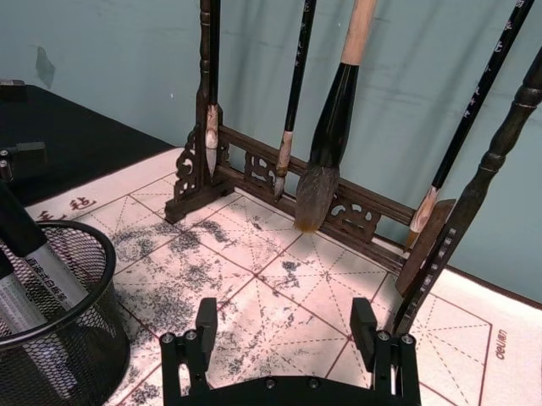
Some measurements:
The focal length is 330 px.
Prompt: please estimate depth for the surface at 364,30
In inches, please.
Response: Approximately 8.1 in.

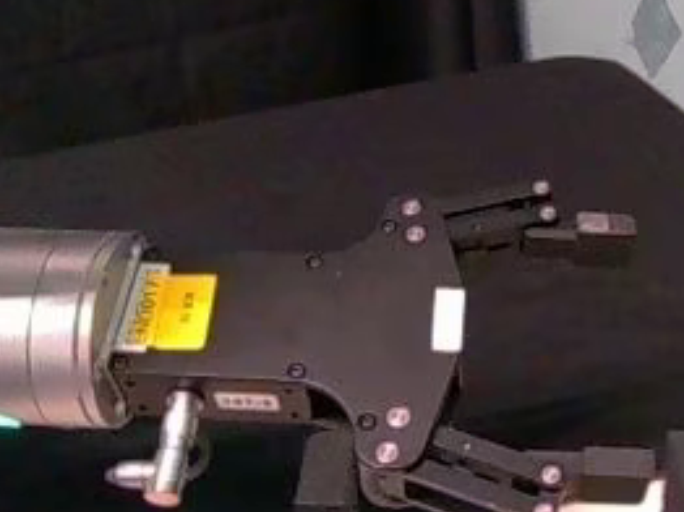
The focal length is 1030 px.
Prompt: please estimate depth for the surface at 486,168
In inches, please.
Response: Approximately 23.5 in.

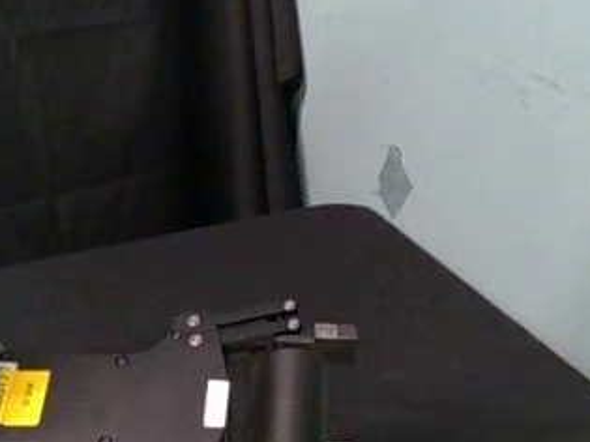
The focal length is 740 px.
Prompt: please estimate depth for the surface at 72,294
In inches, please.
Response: Approximately 23.8 in.

